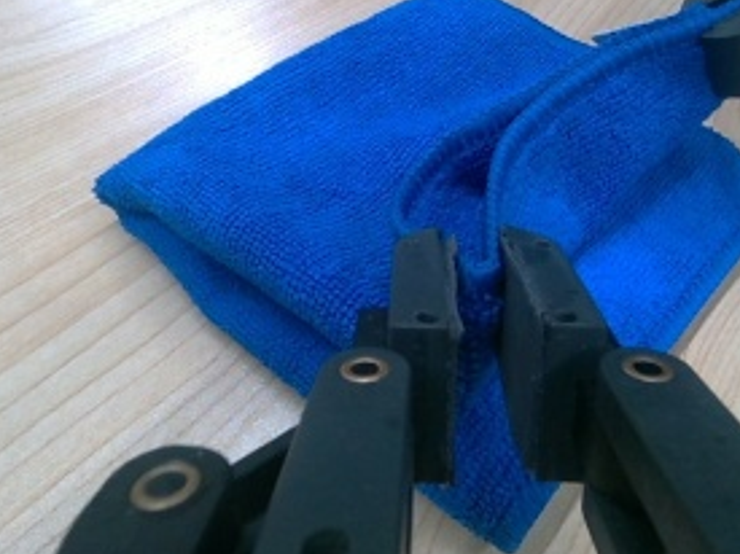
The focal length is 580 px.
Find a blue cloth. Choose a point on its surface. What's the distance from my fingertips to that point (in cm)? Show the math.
Where the fingertips would meet: pixel (465, 278), depth ≈ 11.2 cm
Blue cloth: pixel (318, 186), depth ≈ 15.4 cm
Forward = object depth - fingertip depth = 15.4 - 11.2 = 4.2 cm
Right of the fingertips ≈ -3.5 cm
Down from the fingertips ≈ -2.2 cm
Straight-line distance = √(forward² + right² + down²) = √(4.2² + (-3.5)² + (-2.2)²) = 5.9 cm
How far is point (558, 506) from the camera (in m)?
0.128
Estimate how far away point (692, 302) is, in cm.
15.6
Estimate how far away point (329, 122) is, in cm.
17.4
